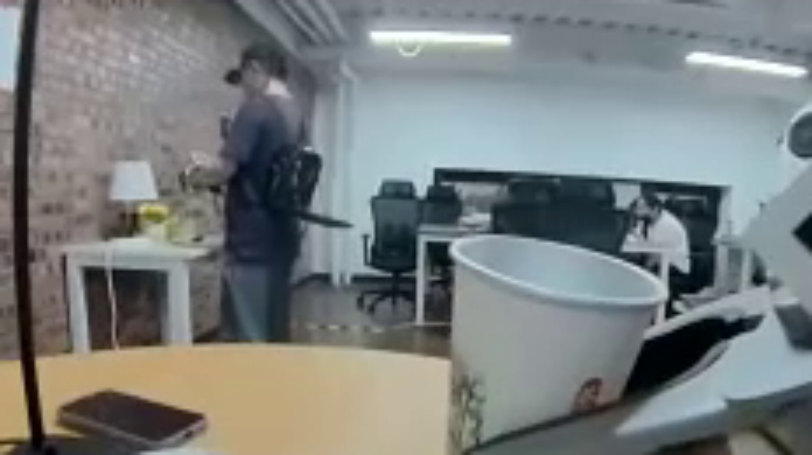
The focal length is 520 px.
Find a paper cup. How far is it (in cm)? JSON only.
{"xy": [554, 323], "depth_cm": 14.8}
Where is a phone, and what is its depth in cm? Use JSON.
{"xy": [117, 418], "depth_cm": 43.5}
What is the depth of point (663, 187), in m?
4.586
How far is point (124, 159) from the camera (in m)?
2.255
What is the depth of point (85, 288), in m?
1.957
